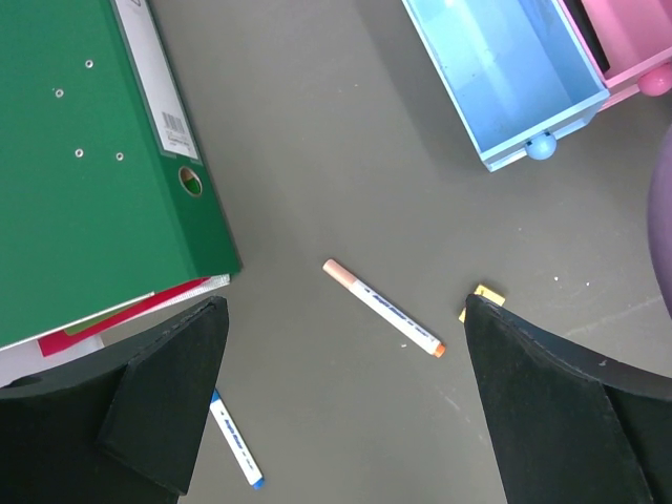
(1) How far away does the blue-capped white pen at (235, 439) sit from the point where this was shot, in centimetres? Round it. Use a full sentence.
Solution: The estimated depth of the blue-capped white pen at (235, 439) from the camera is 40 cm.
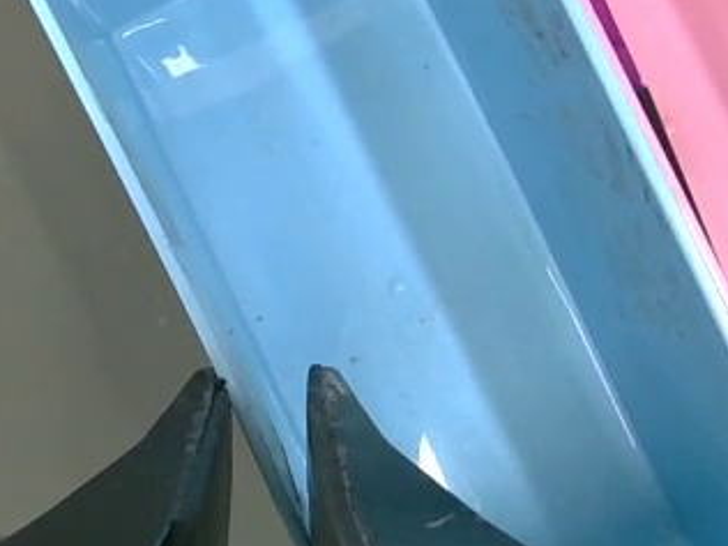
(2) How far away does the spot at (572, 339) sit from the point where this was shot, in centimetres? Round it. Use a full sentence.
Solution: The estimated depth of the spot at (572, 339) from the camera is 21 cm.
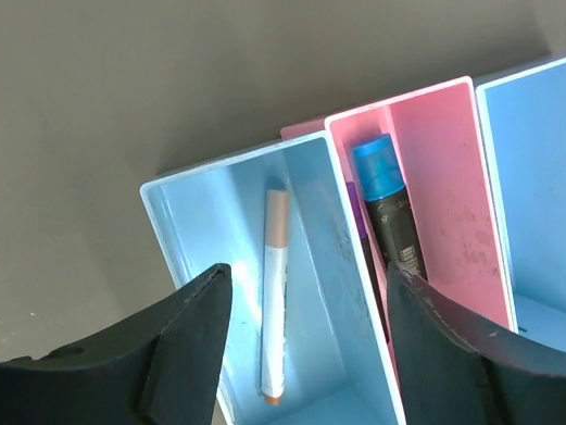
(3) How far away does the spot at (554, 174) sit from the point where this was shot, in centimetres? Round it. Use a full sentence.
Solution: The estimated depth of the spot at (554, 174) from the camera is 24 cm.
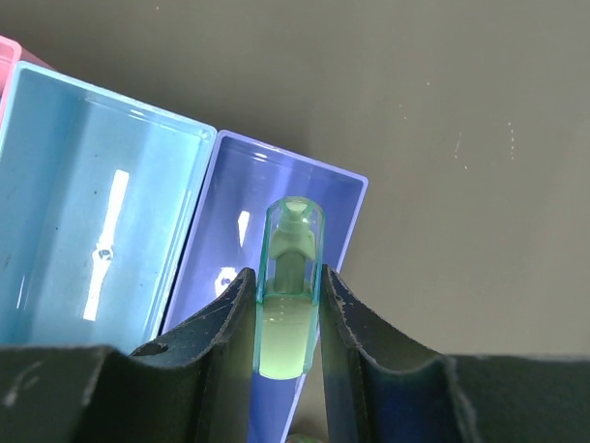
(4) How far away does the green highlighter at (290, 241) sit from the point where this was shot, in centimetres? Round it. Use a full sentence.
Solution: The estimated depth of the green highlighter at (290, 241) from the camera is 14 cm.
